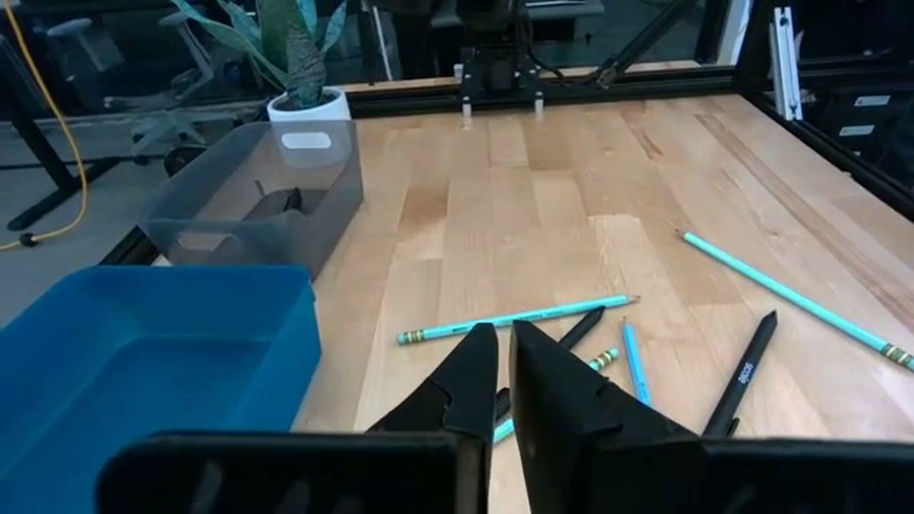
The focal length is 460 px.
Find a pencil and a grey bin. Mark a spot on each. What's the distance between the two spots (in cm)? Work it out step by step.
Pencil: pixel (414, 336), depth ~ 34.5 cm
Grey bin: pixel (259, 204), depth ~ 51.7 cm
Difference in the image plane ~ 22.6 cm
Depth difference = 51.7 - 34.5 = 17.2 cm
Total distance = sqrt(difference in the image plane**2 + depth difference**2) = sqrt(22.6**2 + 17.2**2) = 28.4 cm
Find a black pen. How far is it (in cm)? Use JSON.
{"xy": [721, 423], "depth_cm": 26.9}
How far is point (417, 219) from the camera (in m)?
0.478
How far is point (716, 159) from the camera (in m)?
0.530
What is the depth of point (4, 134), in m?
3.061
